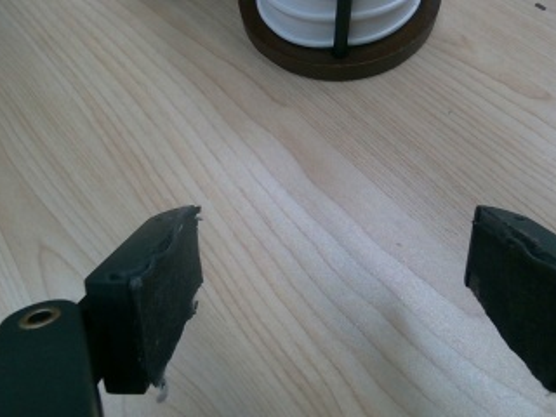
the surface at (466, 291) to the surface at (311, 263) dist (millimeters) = 62
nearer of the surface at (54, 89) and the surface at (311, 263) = surface at (311, 263)
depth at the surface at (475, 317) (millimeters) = 140
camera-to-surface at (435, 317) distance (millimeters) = 142
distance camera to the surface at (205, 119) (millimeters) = 191
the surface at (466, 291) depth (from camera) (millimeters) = 144
